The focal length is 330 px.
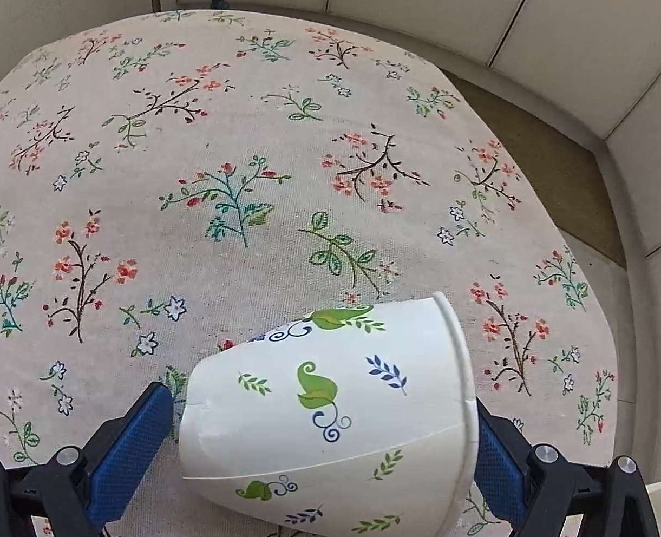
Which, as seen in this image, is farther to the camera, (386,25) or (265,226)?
(386,25)

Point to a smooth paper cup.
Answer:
[329,421]

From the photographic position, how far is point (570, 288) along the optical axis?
0.169m

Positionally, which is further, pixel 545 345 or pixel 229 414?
pixel 545 345

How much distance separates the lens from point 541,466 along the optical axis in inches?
2.29

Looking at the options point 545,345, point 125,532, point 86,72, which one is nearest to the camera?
point 125,532

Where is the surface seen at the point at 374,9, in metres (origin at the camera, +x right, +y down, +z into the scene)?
(0.112, -0.588, 0.583)

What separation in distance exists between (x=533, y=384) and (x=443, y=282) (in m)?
0.068

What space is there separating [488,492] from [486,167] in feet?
0.619

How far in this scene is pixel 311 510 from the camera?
7.3 centimetres

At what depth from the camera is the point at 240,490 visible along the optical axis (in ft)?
0.238

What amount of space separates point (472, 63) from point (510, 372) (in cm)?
80.5

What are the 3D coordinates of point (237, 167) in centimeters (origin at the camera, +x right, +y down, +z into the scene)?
(-4.3, -4.8, 14.7)

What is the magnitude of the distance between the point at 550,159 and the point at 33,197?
89.6 cm

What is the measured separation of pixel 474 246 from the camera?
161mm

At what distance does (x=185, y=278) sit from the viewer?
4.93 inches

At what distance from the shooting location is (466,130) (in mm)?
203

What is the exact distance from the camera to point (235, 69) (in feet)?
0.574
